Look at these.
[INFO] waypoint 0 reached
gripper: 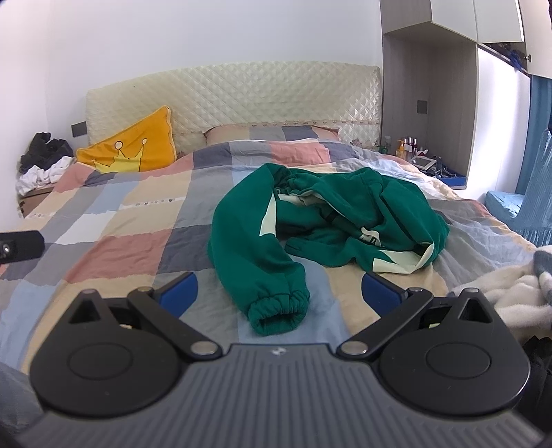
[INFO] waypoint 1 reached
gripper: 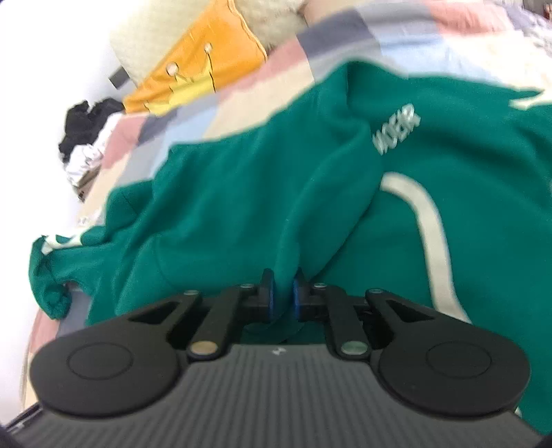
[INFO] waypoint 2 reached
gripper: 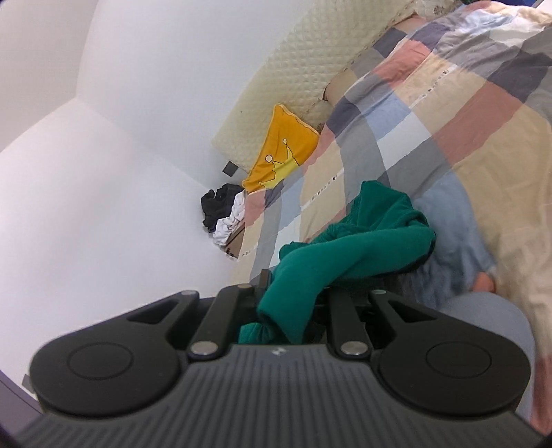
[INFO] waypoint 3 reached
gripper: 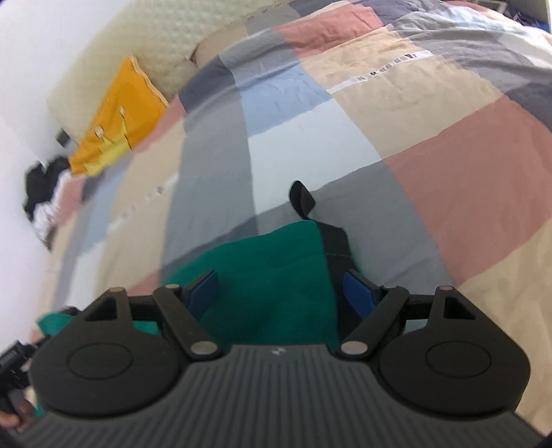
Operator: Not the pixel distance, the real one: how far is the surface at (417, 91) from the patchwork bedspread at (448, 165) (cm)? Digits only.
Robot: 16.7
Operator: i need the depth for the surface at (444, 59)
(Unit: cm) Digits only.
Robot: 32.7
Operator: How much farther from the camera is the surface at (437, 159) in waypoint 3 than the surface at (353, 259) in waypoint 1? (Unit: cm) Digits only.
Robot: 7.9
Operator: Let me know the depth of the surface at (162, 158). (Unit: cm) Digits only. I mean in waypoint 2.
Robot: 198.5
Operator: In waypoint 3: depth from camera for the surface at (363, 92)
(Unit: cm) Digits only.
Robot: 37.6
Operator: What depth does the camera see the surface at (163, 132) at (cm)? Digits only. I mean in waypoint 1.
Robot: 64.0
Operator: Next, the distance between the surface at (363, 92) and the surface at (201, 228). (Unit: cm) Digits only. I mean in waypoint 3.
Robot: 33.3
